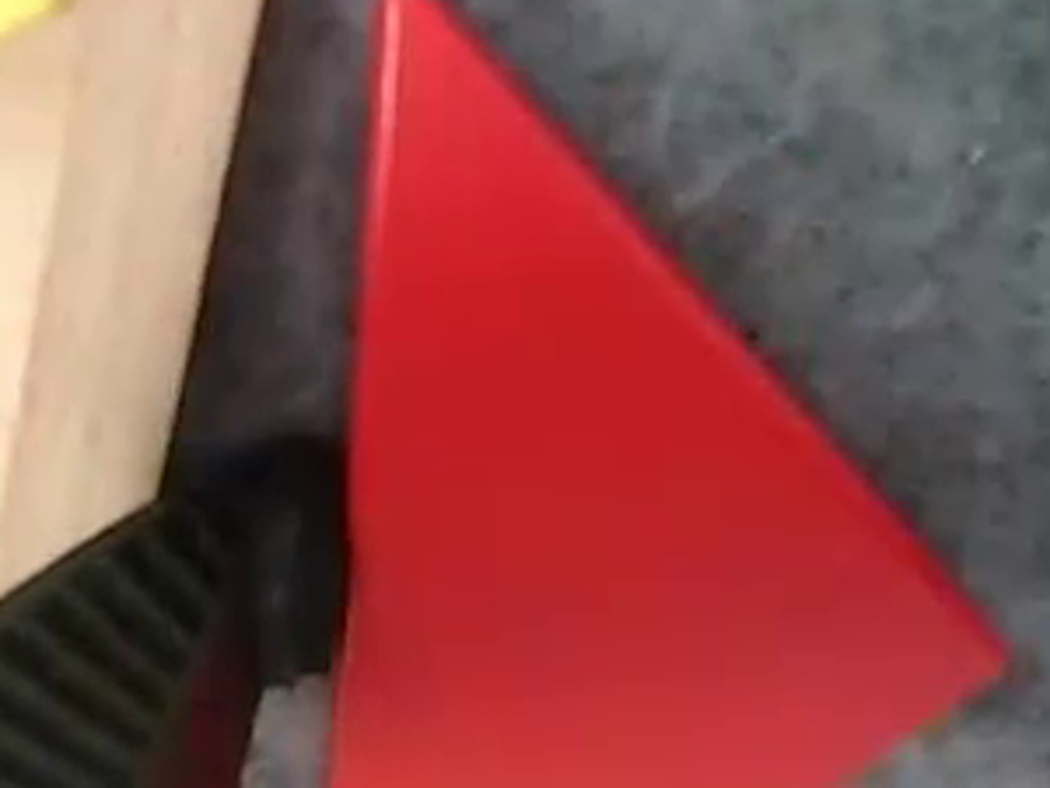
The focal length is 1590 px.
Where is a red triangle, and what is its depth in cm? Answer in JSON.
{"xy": [586, 537], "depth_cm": 11.2}
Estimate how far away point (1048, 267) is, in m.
0.111
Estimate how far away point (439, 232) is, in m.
0.104
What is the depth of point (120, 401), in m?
0.104
